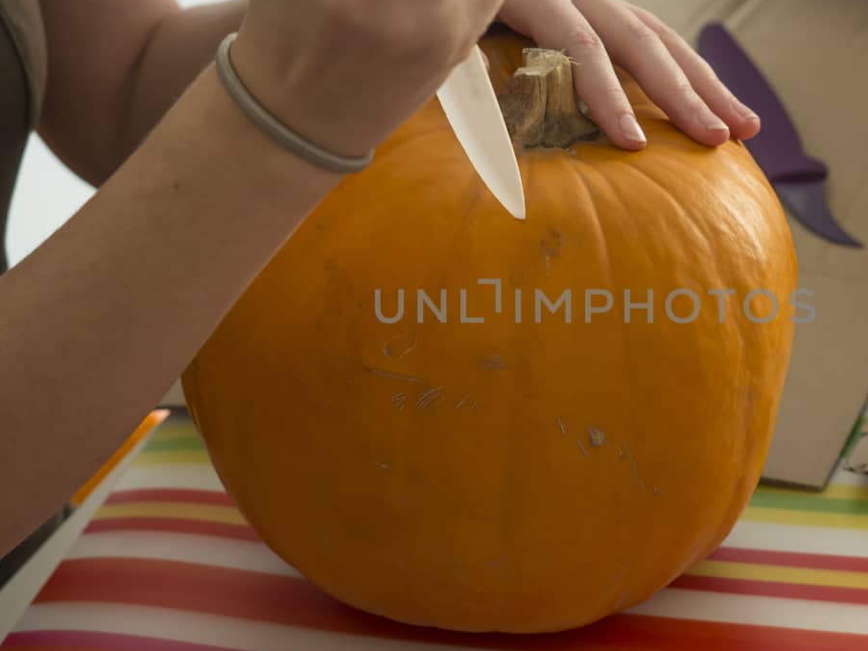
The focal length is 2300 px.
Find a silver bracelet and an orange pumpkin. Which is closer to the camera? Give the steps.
Silver bracelet: pixel (279, 127), depth ≈ 81.6 cm
Orange pumpkin: pixel (506, 370), depth ≈ 92.1 cm
Comparison: 81.6 < 92.1
Closer to the camera: silver bracelet
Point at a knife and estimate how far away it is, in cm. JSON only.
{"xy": [461, 86], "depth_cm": 87.9}
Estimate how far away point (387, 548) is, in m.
0.95
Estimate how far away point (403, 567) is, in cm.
95.3
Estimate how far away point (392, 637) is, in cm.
99.7
